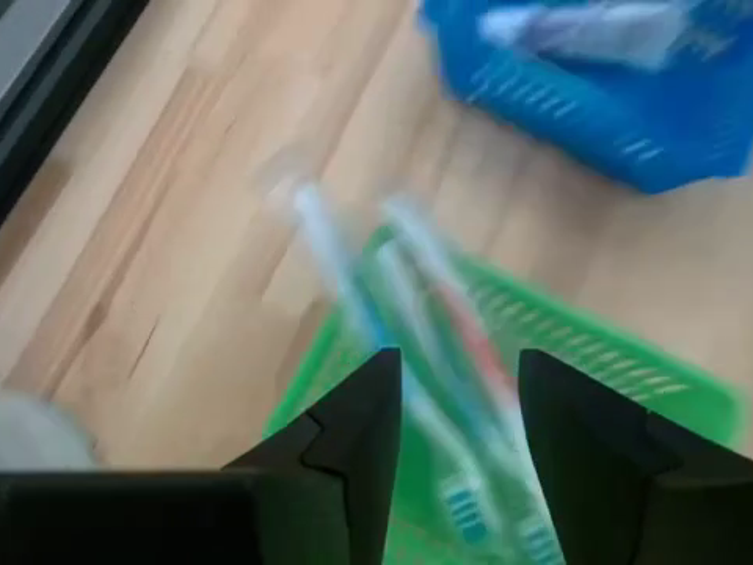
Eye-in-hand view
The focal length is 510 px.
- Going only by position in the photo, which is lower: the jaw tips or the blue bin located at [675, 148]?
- The jaw tips.
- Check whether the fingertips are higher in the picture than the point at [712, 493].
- Yes.
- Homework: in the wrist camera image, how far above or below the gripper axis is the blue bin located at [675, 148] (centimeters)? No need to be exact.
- 4 cm up.
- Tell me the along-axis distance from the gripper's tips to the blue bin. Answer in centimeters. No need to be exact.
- Approximately 12 cm.
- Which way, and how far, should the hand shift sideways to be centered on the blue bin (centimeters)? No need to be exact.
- 10 cm right.
